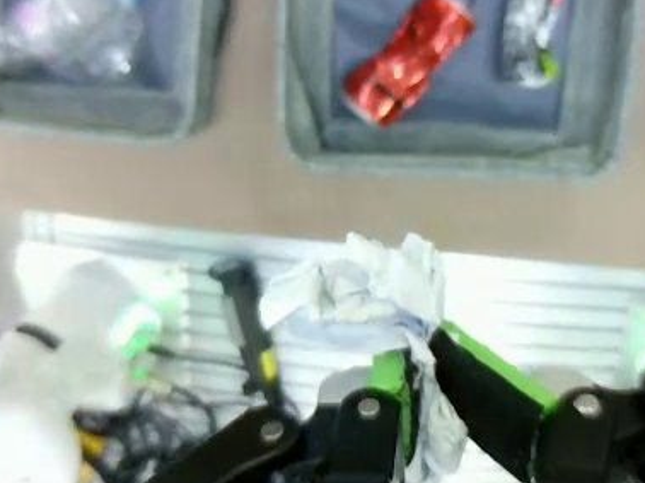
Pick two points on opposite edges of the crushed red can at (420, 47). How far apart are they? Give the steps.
Real size: about 12.6 cm
Endpoints: (358, 114), (462, 4)
Size in the image = sqrt((462 - 358)^2 + (114 - 4)^2) = 151 px
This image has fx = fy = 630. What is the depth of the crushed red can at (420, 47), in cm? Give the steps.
Depth = focal length * real size / size in the image = 630 * 12.6 / 151 = 52.6 cm
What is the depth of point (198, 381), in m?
0.781
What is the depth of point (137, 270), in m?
0.758
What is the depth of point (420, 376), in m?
0.128
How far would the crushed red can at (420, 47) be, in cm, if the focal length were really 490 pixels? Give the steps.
Depth = focal length * real size / size in the image = 490 * 12.6 / 151 = 40.9 cm
